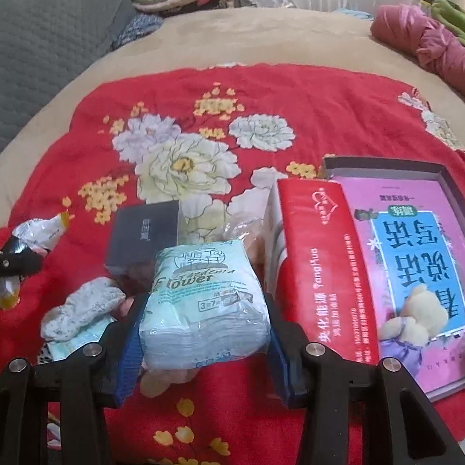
> If a laser dot intended for the pale green tissue pack fell on the teddy bear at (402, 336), would the dot be off to the left or right of where it should be?
Right
> To put a marker next to the pale green tissue pack on the side nearest the teddy bear, should it go on the left or right of the pale green tissue pack in the photo?
Right
> Which side, left or right, should the arm veer to deliberately nudge the dark small box at (144, 230)?
Left
> Towing the pale green tissue pack and the teddy bear away from the lens together, is the teddy bear the trailing one?
No
